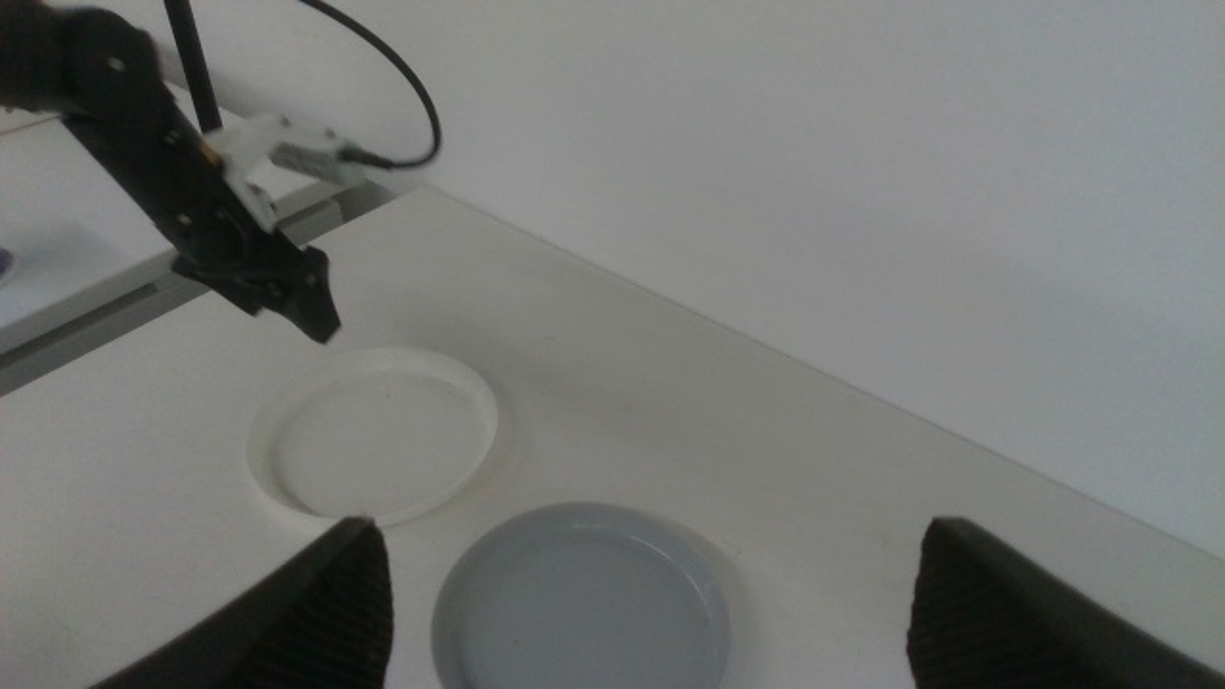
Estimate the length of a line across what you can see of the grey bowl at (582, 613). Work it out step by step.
Physical size: about 18.1 cm
Edges: (439, 596), (722, 596)
Size in pixels = 722 - 439 = 283 px
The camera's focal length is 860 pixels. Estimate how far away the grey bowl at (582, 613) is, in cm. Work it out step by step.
Depth = focal length * physical size / size in pixels = 860 * 18.1 / 283 = 55.0 cm
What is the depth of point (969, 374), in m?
0.66
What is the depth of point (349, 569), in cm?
9.9
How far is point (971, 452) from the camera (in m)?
0.67
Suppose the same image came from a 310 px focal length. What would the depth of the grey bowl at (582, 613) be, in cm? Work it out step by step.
Depth = focal length * physical size / size in pixels = 310 * 18.1 / 283 = 19.8 cm
